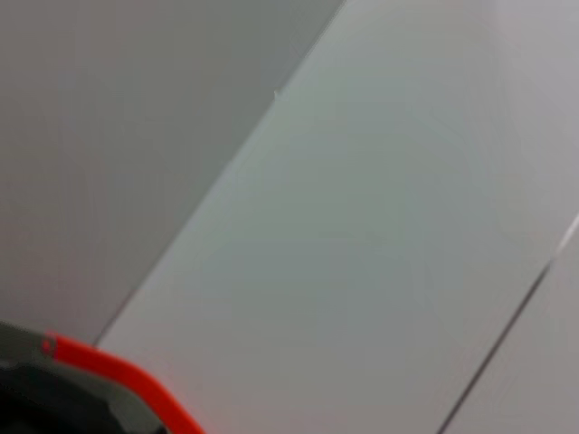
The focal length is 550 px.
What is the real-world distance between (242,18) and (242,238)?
26.7cm

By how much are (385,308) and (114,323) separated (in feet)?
1.218

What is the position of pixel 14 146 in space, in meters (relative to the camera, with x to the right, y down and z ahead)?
(-0.285, -0.074, 0.562)

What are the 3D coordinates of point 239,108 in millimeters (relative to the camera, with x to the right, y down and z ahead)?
(-73, -143, 716)

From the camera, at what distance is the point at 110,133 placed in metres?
0.619

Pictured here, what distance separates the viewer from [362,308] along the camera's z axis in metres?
0.556

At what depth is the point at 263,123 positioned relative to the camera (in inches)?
29.08

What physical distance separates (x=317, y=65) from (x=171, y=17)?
0.207 meters

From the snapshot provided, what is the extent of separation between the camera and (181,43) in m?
0.630

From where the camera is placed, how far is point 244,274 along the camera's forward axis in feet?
2.130

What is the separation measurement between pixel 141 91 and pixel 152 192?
12.5cm

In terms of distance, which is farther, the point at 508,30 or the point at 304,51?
the point at 304,51

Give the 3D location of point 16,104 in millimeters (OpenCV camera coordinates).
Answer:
(-276, -113, 548)

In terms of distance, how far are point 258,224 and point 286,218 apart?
4.0 cm

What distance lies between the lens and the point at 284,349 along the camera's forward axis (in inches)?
22.75

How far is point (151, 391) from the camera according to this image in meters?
0.628

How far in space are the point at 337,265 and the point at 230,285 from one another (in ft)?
0.464

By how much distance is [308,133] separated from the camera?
2.289 feet

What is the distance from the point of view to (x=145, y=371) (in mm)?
647

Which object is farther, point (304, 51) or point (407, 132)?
point (304, 51)

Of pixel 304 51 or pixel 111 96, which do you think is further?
pixel 304 51
